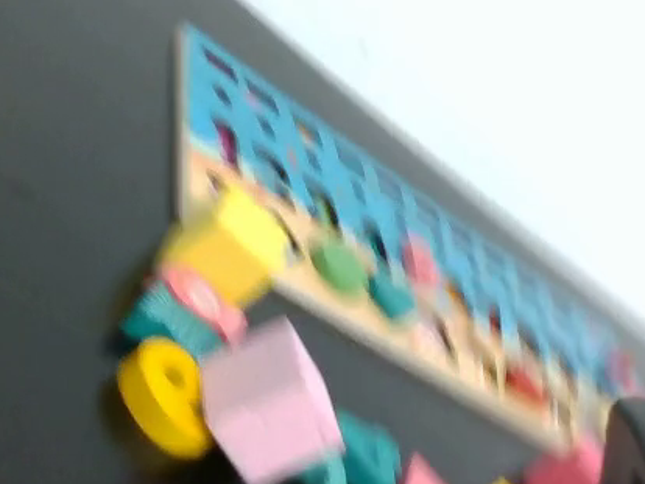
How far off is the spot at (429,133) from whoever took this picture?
77.9 cm from the camera.
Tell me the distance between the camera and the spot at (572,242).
Maybe 86.7 cm.
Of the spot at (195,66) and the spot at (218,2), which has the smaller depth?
The spot at (195,66), I think.
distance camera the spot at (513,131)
Depth: 79.1 cm.
